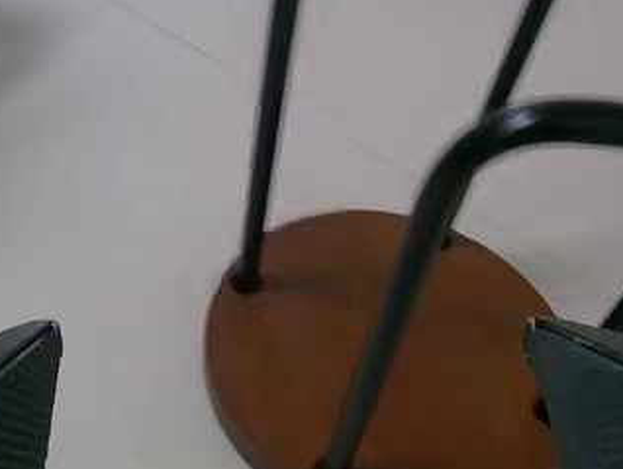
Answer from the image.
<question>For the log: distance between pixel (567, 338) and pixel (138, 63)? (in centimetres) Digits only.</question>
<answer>25</answer>
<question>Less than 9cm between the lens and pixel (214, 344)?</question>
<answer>nope</answer>
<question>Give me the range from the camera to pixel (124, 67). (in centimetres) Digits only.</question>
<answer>31</answer>
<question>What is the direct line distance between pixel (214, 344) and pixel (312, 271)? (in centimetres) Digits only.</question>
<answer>4</answer>
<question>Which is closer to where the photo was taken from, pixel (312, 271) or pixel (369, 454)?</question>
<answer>pixel (369, 454)</answer>
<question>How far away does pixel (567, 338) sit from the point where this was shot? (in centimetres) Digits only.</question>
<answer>10</answer>
